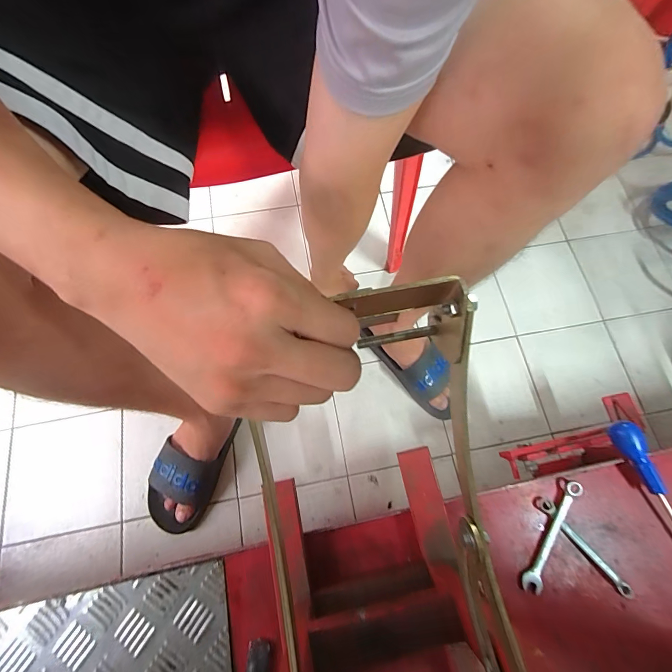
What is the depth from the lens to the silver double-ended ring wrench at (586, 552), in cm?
42.6
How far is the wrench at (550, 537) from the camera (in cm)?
42.9
